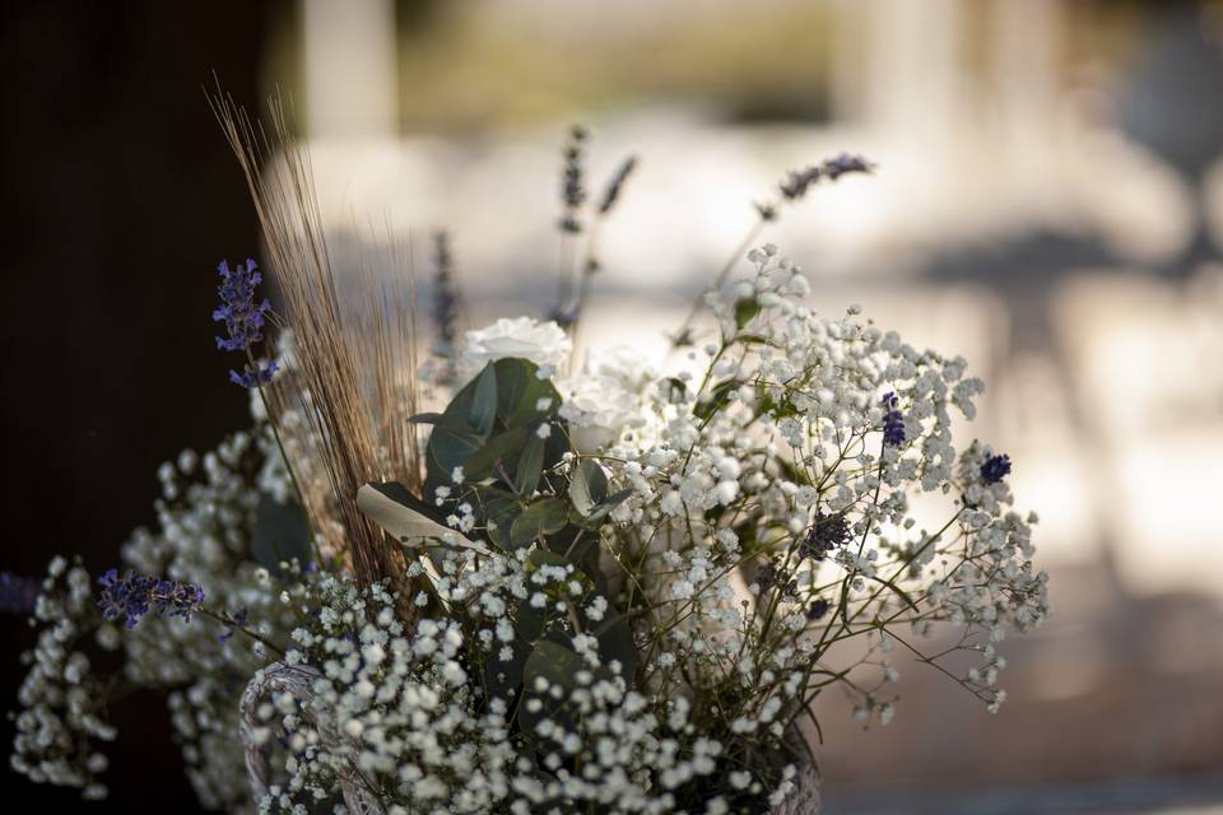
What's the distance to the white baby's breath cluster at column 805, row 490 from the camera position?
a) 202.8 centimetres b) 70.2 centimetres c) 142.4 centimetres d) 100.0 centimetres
b) 70.2 centimetres
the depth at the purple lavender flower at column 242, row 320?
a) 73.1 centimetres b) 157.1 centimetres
a) 73.1 centimetres
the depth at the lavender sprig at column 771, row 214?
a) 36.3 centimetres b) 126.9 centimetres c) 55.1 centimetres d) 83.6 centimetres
d) 83.6 centimetres
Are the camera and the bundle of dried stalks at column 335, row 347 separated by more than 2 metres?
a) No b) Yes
a) No
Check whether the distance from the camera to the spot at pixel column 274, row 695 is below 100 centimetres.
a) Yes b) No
a) Yes
